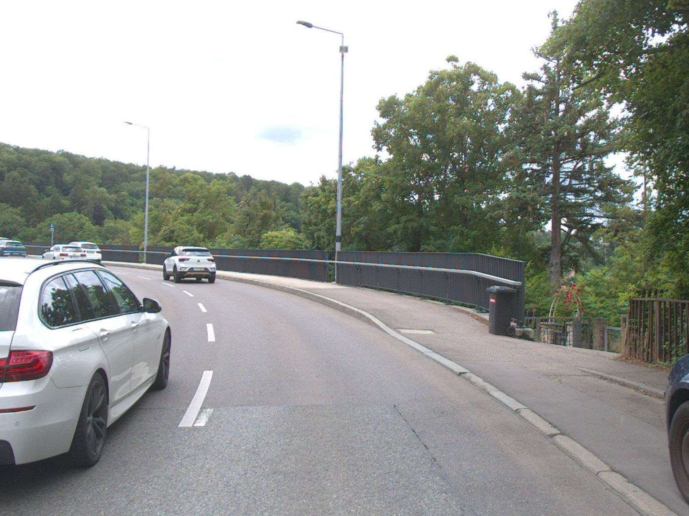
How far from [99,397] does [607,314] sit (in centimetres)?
1914

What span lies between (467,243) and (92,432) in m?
24.6

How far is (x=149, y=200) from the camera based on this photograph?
57.2 metres

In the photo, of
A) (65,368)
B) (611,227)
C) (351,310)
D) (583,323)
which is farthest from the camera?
(611,227)

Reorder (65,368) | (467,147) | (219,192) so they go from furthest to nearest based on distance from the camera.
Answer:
(219,192) → (467,147) → (65,368)

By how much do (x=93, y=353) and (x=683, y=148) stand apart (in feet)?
19.1

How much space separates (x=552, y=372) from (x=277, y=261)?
2937 centimetres

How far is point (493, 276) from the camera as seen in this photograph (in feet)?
51.7

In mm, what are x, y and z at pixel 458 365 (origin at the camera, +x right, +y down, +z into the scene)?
(1537, 1378, 9691)

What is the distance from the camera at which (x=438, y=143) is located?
29.8 metres

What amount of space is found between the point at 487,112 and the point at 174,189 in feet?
153

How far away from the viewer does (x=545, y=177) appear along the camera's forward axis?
26728 mm

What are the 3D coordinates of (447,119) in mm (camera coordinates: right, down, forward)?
(4598, -5883, 32087)

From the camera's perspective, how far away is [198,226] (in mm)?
64912

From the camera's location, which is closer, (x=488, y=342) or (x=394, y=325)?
(x=488, y=342)

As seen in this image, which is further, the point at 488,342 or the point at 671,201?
the point at 488,342

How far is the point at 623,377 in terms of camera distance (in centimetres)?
874

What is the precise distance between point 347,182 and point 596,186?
1248 centimetres

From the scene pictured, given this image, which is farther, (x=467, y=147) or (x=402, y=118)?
(x=467, y=147)

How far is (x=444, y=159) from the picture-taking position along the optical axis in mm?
29156

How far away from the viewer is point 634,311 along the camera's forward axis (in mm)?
10896

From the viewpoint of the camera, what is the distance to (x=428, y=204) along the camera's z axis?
107ft

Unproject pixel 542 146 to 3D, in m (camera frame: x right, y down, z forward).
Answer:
(6.99, -3.73, 25.28)
